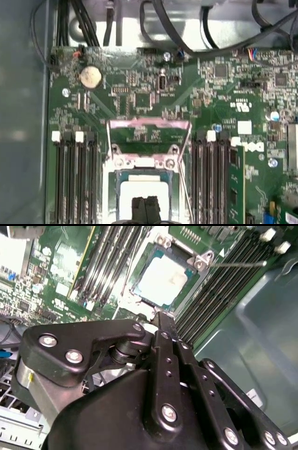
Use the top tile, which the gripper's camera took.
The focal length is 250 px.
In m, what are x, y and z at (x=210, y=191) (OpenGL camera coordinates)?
(0.057, -0.073, -0.233)

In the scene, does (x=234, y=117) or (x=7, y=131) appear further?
(x=234, y=117)

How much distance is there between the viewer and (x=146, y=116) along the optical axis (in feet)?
0.766

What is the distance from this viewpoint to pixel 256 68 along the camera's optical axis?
0.243 meters

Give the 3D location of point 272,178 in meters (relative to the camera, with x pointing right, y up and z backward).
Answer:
(0.116, -0.063, -0.241)

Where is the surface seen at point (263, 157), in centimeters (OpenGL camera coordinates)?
(10.7, -4.2, -24.1)

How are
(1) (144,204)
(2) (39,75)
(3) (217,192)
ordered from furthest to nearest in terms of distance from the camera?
(3) (217,192) → (2) (39,75) → (1) (144,204)

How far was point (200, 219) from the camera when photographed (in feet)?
0.765

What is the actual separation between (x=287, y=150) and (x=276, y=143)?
0.044 ft

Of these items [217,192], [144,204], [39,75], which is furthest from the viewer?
[217,192]

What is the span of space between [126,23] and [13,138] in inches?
6.13

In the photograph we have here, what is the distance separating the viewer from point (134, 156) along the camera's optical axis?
22.7 cm

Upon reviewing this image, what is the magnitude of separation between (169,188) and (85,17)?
18.4 cm

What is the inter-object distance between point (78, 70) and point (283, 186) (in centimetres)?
22.2

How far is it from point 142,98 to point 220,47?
3.79 inches

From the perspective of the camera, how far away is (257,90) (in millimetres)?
243

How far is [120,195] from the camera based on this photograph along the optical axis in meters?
0.223

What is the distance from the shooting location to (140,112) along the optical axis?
0.766 ft

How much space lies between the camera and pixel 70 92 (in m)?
0.229

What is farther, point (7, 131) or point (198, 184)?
point (198, 184)

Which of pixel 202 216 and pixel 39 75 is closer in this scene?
pixel 39 75

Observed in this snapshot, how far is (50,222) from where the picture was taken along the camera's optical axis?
0.726ft

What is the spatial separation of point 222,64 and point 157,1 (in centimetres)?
10.3
